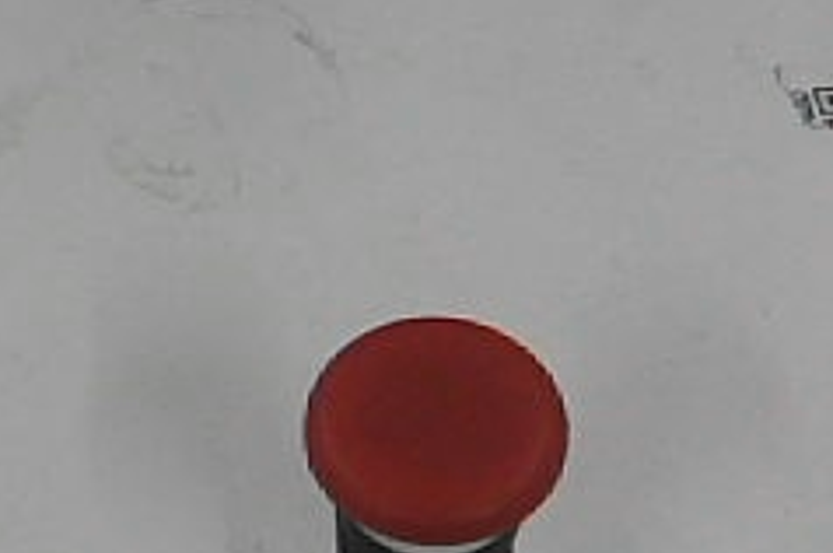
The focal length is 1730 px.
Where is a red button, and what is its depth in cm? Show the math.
Pixel: (435, 414)
Edge pixels: (306, 432), (565, 432)
Size in pixels = 565 - 306 = 259 px
True size ≈ 3.7 cm
Distance from the camera = focal length * true size / size in pixels = 1730 * 3.7 / 259 = 24.7 cm
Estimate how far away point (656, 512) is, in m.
0.329
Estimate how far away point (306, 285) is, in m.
0.358
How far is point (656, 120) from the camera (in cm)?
37.7
